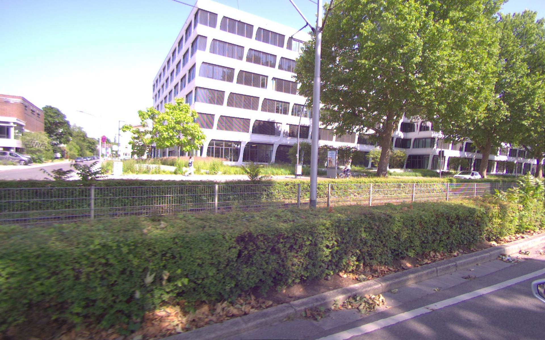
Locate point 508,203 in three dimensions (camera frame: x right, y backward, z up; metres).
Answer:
(5.69, -6.79, -0.72)

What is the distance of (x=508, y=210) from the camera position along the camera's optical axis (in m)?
6.40

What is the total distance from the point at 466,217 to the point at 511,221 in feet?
7.34

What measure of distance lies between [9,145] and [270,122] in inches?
1681

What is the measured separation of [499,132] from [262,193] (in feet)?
165

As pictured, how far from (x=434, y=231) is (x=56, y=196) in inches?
366

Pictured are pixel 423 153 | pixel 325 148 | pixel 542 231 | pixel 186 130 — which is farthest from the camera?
pixel 423 153

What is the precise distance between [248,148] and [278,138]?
5596 mm

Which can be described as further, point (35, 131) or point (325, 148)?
point (35, 131)

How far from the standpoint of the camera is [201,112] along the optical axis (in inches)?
1590

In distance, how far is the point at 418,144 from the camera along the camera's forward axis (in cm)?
6094

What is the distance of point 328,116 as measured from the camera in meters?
35.8

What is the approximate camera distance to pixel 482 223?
229 inches

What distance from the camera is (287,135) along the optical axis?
156 ft

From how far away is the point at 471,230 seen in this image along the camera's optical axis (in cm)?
557

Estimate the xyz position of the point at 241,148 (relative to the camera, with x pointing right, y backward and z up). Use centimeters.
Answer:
(-510, -4336, 350)

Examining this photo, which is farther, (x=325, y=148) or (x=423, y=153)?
(x=423, y=153)

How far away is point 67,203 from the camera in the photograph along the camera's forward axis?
7938 mm

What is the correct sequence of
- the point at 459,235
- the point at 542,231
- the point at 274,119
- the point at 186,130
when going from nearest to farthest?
the point at 459,235, the point at 542,231, the point at 186,130, the point at 274,119

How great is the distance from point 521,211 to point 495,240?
1.53m

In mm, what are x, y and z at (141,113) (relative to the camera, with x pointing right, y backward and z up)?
(-15426, -32335, 6485)

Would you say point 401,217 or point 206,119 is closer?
point 401,217

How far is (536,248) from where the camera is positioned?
622 centimetres
